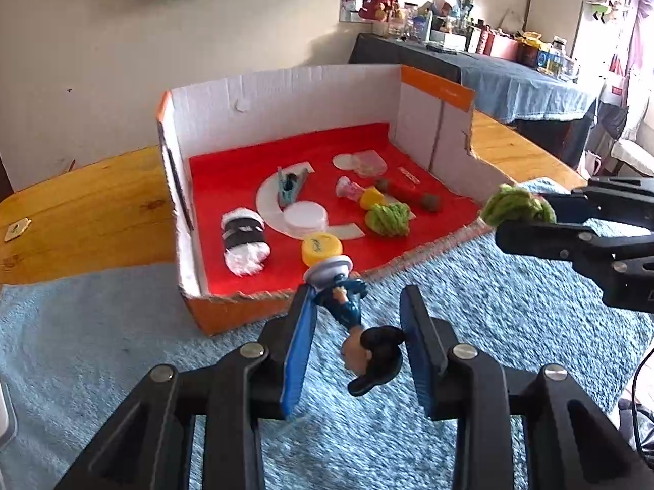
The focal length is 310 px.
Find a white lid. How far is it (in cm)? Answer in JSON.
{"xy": [305, 217], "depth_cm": 26.3}
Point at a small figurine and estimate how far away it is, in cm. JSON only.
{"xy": [372, 355], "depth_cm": 10.2}
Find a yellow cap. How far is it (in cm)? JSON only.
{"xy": [319, 246], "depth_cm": 23.0}
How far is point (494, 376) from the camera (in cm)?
6.7
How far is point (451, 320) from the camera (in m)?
0.208
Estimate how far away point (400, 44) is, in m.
1.046
